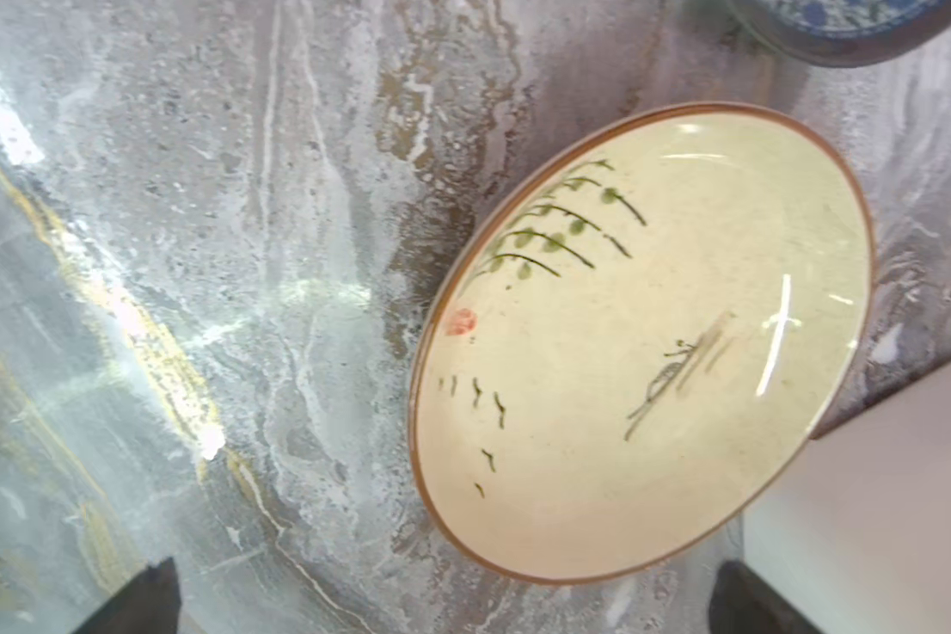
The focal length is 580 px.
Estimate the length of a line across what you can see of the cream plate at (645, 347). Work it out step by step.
True size: about 17.1 cm
Edge pixels: (450, 539), (825, 142)
Size in the image = sqrt((825 - 450)^2 + (539 - 142)^2) = 546 px
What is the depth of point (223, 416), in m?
0.195
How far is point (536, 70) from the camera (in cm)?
18.0
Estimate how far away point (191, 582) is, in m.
0.218
